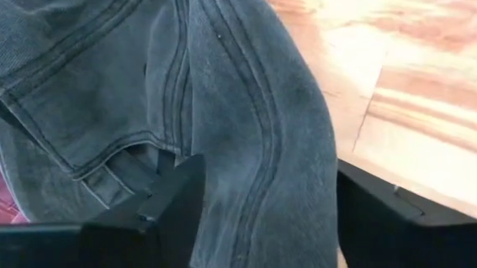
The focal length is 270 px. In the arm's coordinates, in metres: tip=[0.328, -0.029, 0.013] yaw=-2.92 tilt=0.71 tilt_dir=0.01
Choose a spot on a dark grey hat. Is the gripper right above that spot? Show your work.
Dark grey hat: at (268, 159)
Going straight down, the gripper lands at: (266, 163)
Gap right in the image ≈ 0.000 m
Gap up in the image ≈ 0.002 m
Image right, in the arm's axes = (cos(yaw), sin(yaw)) = (cos(-2.92), sin(-2.92)) = (-0.976, -0.220)
Image up, in the arm's axes = (-sin(yaw), cos(yaw)) = (0.220, -0.976)
Move = gap right * image right + gap up * image up = 0.000 * (-0.976, -0.220) + 0.002 * (0.220, -0.976) = (0.000, -0.002) m
Goal = tip + move = (0.328, -0.029) + (0.000, -0.002) = (0.328, -0.031) m
Length of the move = sqrt(0.000^2 + (-0.002)^2) = 0.002 m
Lined up (within 0.02 m)? 0.002 < 0.02, so yes
